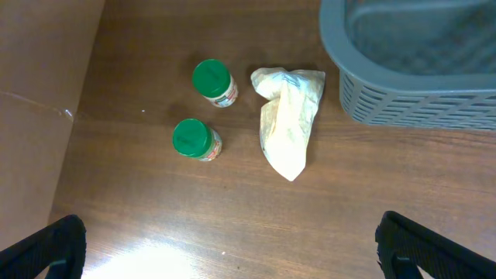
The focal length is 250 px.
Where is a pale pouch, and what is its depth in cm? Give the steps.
Position in the image: (291, 89)
Edges: (279, 173), (288, 72)
Apparent span = sqrt((288 - 279)**2 + (173 - 72)**2) = 101 px
Actual span ~ 17.8 cm
Distance = focal length * actual span / apparent span = 250 * 17.8 / 101 = 44.1 cm
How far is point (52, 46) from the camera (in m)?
0.542
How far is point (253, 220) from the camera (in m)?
0.461
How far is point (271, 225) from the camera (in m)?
0.451
